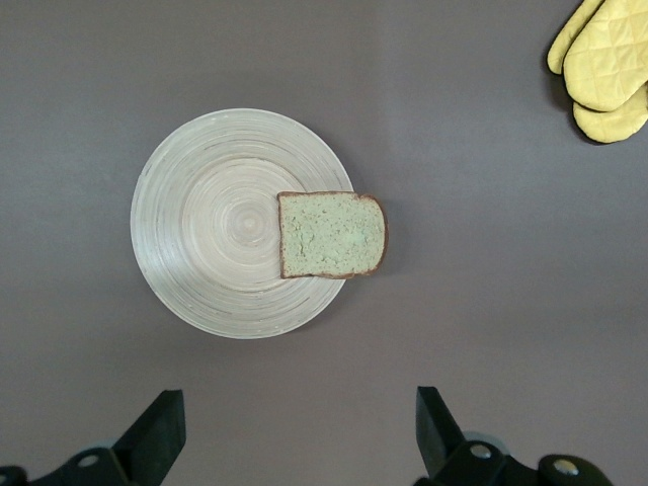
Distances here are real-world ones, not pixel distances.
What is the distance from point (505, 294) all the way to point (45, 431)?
0.70 m

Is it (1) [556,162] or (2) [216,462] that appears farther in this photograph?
(2) [216,462]

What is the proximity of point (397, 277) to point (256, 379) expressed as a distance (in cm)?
25.2

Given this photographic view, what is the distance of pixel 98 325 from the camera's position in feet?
1.86

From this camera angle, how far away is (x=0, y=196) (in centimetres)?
55.2

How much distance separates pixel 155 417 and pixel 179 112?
503 millimetres

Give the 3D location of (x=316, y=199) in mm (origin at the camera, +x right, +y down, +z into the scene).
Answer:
(-14, -61, 506)

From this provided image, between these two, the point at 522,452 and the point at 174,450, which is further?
the point at 522,452

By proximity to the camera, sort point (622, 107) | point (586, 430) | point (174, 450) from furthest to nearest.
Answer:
point (586, 430)
point (622, 107)
point (174, 450)

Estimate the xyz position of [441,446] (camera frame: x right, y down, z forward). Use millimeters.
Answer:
(34, 58, 115)

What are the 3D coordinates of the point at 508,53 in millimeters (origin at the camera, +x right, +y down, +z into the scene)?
(245, -262, 524)

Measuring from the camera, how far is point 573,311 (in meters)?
0.55

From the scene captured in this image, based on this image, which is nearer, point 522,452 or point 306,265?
point 306,265

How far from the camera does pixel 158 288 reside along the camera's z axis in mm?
527

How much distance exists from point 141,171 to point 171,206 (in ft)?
0.25

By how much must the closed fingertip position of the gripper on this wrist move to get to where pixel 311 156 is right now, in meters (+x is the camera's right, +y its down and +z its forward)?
(-0.010, -0.181, 0.349)

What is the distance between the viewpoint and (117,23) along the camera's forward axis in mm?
528

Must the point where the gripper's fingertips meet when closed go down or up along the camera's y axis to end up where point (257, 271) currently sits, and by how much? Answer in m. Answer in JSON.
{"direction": "up", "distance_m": 0.028}

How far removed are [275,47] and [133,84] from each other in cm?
20.4

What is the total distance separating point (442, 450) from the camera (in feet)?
0.38

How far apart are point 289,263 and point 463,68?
35.3 centimetres

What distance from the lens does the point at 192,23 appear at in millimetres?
528

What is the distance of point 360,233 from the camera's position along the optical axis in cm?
48.9

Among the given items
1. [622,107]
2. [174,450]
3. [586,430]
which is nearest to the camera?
[174,450]

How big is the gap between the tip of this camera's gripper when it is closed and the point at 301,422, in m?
0.46

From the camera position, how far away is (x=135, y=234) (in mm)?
518

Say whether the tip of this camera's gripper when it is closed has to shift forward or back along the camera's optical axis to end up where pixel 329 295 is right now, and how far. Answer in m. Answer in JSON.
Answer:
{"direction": "forward", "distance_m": 0.358}
